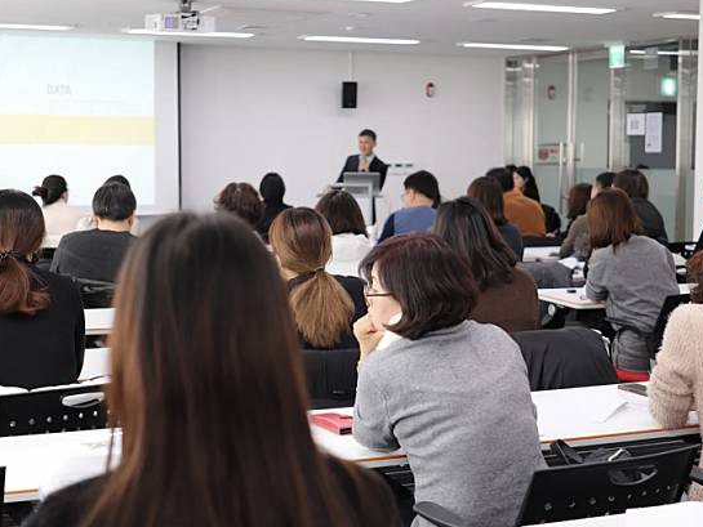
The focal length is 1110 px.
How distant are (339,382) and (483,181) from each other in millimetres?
4180

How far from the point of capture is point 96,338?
6.00 m

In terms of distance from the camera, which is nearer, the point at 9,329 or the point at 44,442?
the point at 44,442

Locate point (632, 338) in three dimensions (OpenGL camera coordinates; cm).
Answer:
(166, -44, -660)

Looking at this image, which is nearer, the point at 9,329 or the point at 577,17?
the point at 9,329

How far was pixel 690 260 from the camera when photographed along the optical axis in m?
3.73

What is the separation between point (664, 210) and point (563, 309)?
6.36 m

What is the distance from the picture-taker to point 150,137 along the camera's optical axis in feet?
46.1

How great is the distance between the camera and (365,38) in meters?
13.6

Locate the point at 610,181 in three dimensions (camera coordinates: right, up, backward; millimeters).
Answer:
(2381, 758, -10269)

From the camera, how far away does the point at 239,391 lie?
4.11ft

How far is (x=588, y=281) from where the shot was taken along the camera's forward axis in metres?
6.65

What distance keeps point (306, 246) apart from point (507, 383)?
1712 millimetres

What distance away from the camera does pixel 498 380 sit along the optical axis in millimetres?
2872

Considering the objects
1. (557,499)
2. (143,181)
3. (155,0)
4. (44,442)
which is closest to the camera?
(557,499)

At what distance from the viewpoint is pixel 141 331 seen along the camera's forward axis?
126 centimetres

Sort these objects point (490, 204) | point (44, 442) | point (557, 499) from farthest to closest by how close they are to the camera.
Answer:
point (490, 204), point (44, 442), point (557, 499)

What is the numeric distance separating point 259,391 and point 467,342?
68.6 inches

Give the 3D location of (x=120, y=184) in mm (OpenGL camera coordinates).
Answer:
(-1231, 419, -5909)

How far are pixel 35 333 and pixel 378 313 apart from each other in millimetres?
1425

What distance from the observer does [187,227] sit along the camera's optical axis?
1.30 metres

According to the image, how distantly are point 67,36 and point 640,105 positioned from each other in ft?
23.1

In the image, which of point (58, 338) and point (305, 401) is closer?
point (305, 401)
